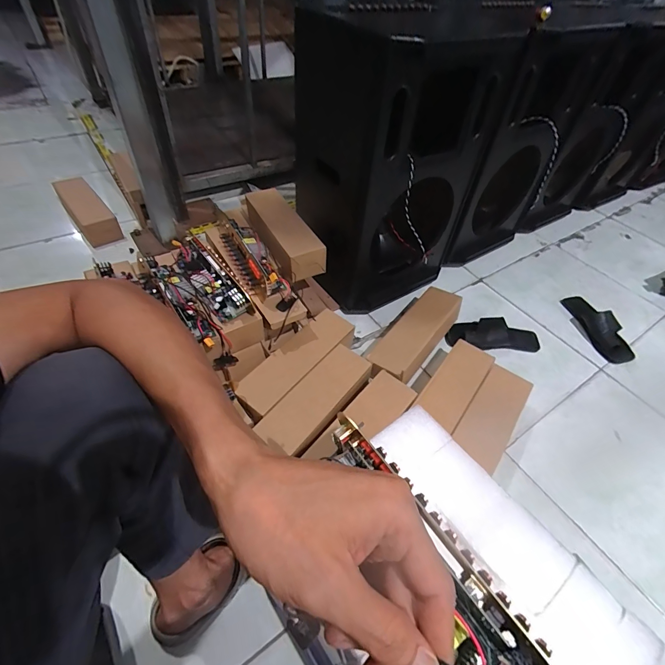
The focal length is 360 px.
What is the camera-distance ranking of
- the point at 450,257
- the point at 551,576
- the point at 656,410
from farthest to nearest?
the point at 450,257
the point at 656,410
the point at 551,576

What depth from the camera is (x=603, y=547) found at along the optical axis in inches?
25.12

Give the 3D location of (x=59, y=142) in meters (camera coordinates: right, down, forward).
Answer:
(-1.114, -0.774, 1.469)

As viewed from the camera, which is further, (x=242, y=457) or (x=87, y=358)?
(x=87, y=358)

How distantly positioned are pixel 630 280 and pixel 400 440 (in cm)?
118.8

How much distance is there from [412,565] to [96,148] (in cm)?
183.8

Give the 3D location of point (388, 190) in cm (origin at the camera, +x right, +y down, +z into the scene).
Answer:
(11.8, -30.2, 76.5)

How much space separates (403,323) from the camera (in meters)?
0.87

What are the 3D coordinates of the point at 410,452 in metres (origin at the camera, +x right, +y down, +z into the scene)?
(0.087, 0.134, 0.404)

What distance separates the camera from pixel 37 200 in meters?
1.15

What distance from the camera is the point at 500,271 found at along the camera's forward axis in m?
1.14

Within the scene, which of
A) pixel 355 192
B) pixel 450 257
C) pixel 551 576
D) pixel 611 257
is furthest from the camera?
pixel 611 257

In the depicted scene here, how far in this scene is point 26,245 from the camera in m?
1.04

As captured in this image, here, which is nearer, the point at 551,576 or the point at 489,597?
the point at 489,597

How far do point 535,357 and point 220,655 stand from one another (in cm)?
88.7

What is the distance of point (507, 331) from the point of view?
91.9cm

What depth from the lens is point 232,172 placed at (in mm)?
1261

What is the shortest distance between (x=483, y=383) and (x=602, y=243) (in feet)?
3.07

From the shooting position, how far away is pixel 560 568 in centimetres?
33.6

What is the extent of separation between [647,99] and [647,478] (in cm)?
127.5

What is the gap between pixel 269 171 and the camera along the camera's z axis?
4.367 feet

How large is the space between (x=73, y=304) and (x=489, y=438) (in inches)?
26.89

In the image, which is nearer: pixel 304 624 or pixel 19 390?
pixel 19 390
